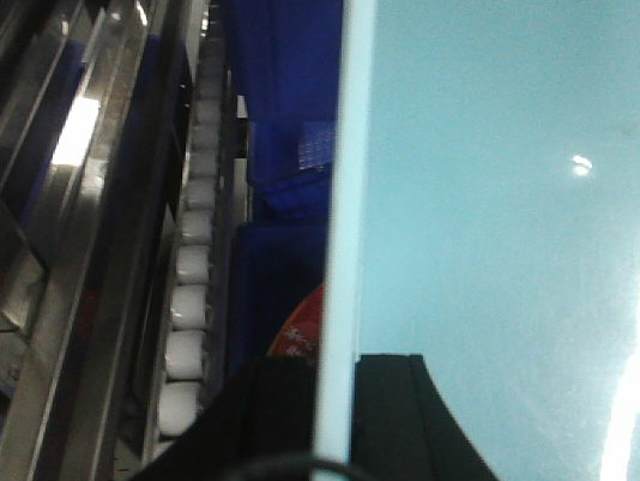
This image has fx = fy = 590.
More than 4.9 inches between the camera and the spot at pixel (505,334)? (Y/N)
Y.
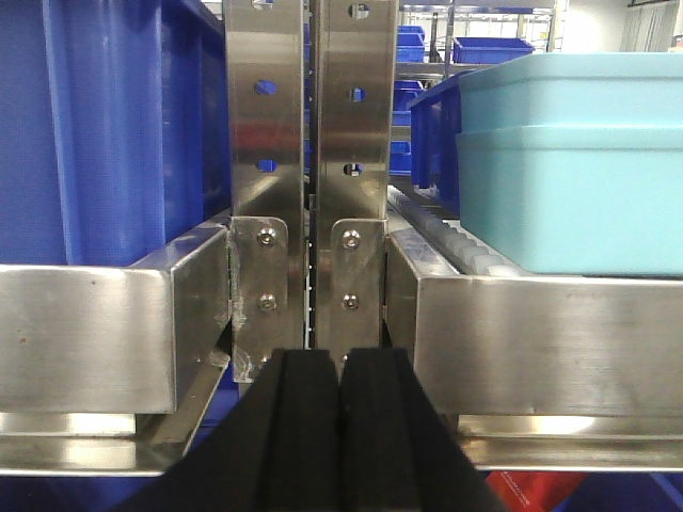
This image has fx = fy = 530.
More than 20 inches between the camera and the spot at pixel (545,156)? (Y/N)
N.
